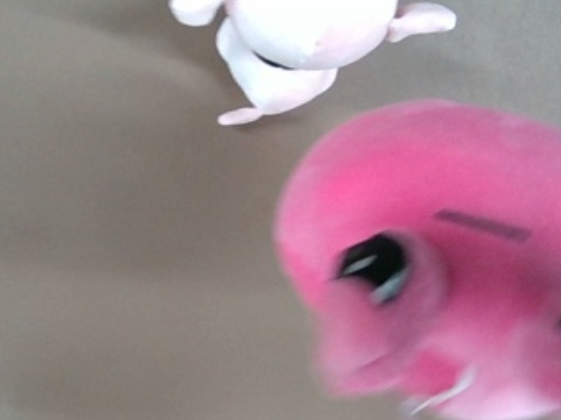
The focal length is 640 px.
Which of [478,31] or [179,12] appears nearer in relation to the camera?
[179,12]

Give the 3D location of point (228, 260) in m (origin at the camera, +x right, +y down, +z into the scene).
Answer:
(-0.045, 0.045, 0.560)

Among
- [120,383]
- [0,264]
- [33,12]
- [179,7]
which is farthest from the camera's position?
[120,383]

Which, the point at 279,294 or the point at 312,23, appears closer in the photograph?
the point at 312,23

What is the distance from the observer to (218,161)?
0.537 m

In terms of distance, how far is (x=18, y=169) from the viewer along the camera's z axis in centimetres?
51.5

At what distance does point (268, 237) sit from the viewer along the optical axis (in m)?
0.560

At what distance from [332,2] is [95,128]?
0.244m

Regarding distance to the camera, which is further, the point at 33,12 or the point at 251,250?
the point at 251,250

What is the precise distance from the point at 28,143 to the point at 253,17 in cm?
23.8

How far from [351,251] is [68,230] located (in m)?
0.310

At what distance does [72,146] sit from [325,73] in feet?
0.686

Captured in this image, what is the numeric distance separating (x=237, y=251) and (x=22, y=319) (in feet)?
0.644

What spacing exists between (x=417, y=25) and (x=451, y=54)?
166mm

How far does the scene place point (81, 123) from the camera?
1.684ft

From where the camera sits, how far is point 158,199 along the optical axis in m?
0.538

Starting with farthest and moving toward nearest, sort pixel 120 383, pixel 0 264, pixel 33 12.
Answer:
pixel 120 383, pixel 0 264, pixel 33 12

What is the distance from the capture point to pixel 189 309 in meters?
0.567

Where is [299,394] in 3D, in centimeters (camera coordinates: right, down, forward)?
(1.9, 18.0, 60.5)

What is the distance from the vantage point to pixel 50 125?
0.510 meters

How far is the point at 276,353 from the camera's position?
0.590 m

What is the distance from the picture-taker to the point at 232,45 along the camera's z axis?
482mm

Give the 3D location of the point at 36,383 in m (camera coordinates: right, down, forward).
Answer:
(-0.221, 0.157, 0.563)
